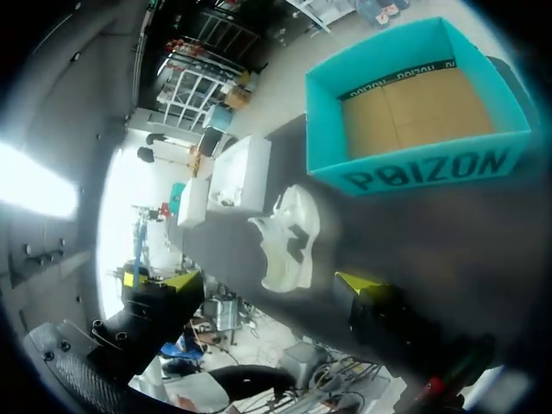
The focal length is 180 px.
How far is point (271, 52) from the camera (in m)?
2.74
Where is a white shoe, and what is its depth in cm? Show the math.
Position in the image: (290, 232)
Endpoints: (260, 244), (319, 232)
Size in pixels = √((319 − 260)² + (244 − 232)²) = 60 px
True size ≈ 15.5 cm
Depth = focal length × true size / size in pixels = 180 × 15.5 / 60 = 46.5 cm
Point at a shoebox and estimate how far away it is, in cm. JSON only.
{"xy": [410, 108], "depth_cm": 27.1}
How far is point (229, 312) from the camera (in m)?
1.93
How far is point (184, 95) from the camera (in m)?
3.23
